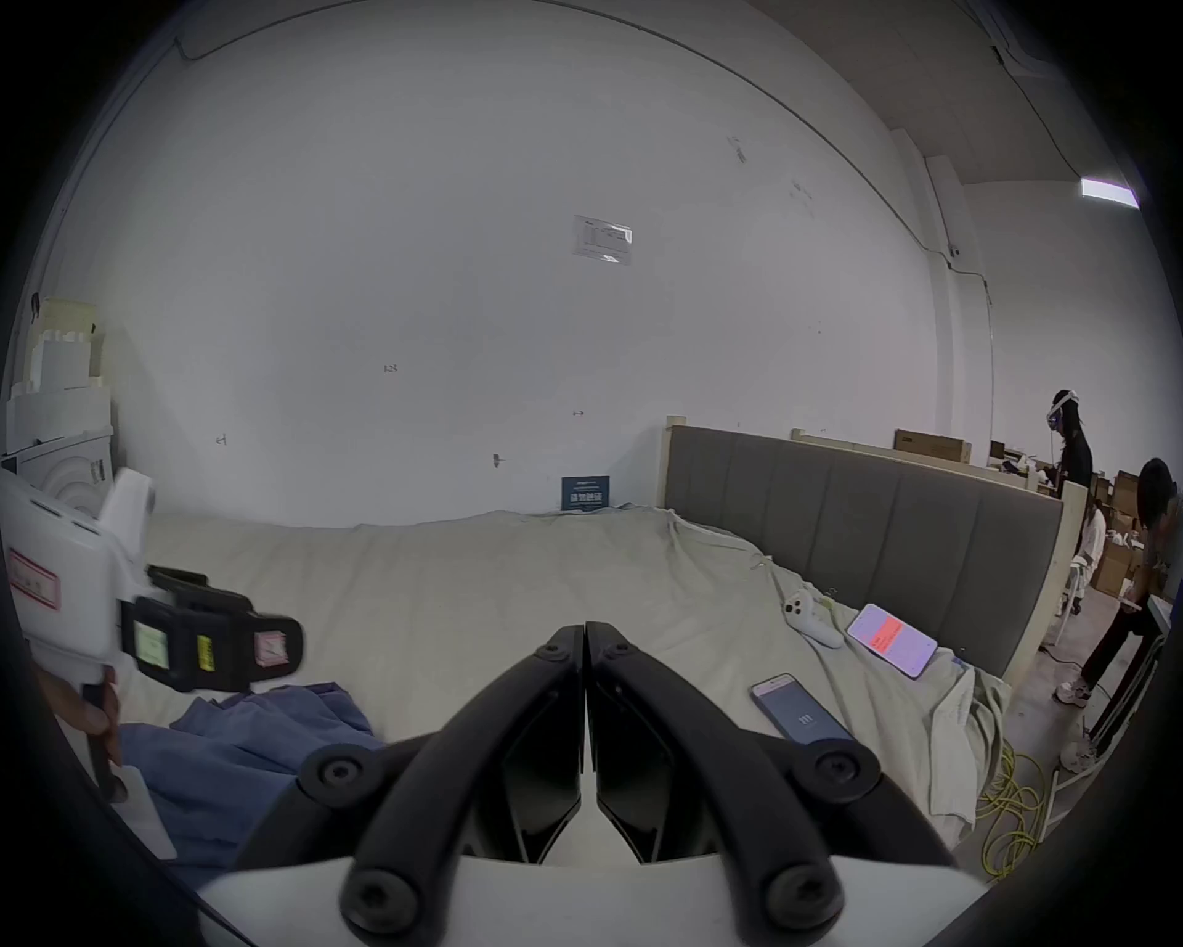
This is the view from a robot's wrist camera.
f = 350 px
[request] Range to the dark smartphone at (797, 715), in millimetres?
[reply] around 326 millimetres
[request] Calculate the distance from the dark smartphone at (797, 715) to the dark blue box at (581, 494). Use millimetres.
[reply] around 967 millimetres
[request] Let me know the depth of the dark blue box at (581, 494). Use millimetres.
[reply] around 1215 millimetres
